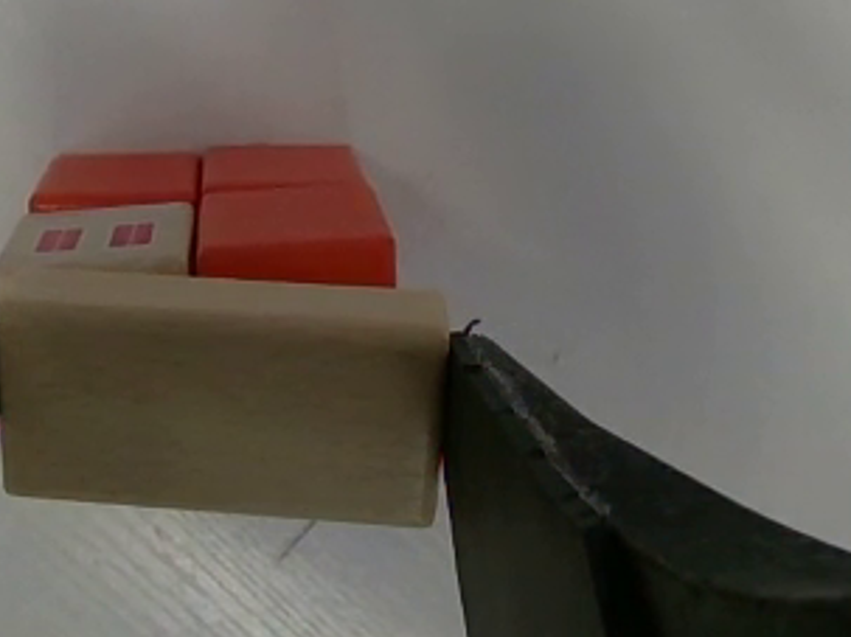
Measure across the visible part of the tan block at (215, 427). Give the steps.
Real size: about 3.2 cm
Edges: (211, 510), (224, 283)
Size in pixels = sqrt((224 - 211)^2 + (510 - 283)^2) = 227 px
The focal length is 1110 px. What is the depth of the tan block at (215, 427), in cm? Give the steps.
Distance = focal length * real size / size in pixels = 1110 * 3.2 / 227 = 15.6 cm
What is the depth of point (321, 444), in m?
0.15
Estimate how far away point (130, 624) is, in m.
0.26
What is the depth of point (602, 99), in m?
0.22
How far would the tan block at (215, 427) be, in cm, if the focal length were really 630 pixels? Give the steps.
Distance = focal length * real size / size in pixels = 630 * 3.2 / 227 = 8.9 cm
